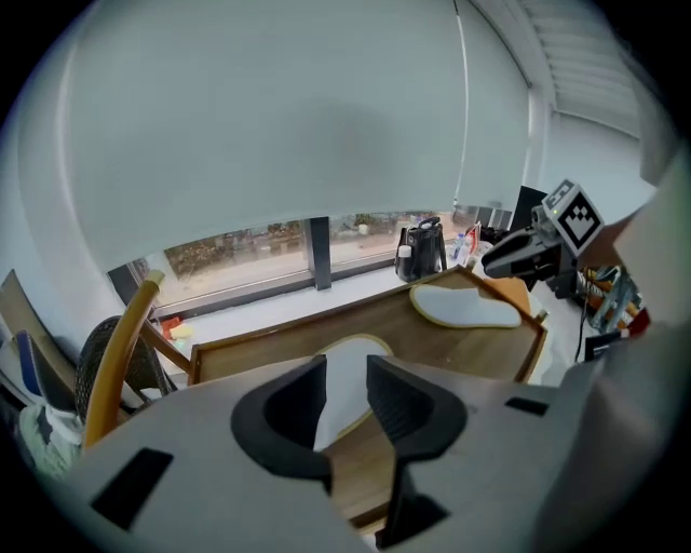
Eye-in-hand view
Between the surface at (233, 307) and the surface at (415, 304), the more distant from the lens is the surface at (233, 307).
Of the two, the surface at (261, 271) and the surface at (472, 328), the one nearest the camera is the surface at (472, 328).
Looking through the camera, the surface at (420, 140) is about 0.551 m away.
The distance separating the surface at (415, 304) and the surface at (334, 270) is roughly 0.596 m.
